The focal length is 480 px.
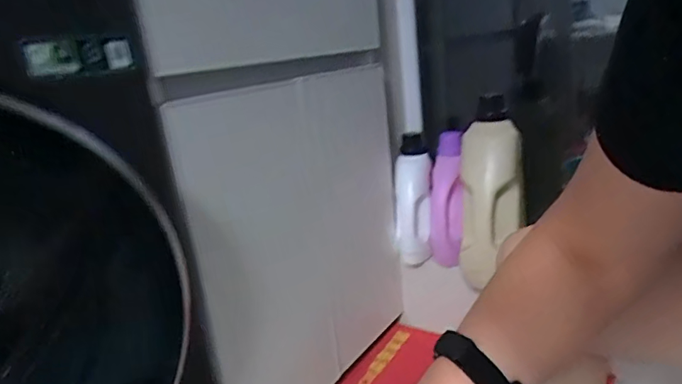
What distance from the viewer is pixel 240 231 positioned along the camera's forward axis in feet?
3.077

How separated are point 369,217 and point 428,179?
0.170m

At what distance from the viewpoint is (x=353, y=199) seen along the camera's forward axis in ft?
3.647

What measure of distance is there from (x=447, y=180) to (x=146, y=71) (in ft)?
2.264

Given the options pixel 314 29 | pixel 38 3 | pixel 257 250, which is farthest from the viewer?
pixel 257 250

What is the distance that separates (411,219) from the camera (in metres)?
1.105

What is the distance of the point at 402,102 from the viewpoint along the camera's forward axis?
1.200 metres

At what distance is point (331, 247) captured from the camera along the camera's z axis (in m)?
1.125

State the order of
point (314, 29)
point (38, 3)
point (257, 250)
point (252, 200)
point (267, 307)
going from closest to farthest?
1. point (38, 3)
2. point (314, 29)
3. point (252, 200)
4. point (257, 250)
5. point (267, 307)

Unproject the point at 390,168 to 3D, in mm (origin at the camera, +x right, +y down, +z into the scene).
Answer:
(122, -58, 1183)

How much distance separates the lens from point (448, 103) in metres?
1.404

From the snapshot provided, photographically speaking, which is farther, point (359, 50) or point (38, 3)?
point (359, 50)

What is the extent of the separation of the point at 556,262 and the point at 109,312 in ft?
1.858

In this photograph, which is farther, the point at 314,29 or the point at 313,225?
the point at 313,225

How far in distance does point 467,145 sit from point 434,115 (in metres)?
0.352

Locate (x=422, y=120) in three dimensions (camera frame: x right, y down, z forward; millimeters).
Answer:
(215, -189, 1262)

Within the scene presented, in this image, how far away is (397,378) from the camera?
3.402 feet

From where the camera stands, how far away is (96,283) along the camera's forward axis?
24.79 inches

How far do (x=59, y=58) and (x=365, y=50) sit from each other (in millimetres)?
677

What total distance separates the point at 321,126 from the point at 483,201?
1.156 feet

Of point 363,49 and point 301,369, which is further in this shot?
point 301,369

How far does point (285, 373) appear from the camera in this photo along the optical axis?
1.186 metres

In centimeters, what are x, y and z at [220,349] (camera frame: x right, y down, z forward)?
(-26.8, 35.0, 106.4)
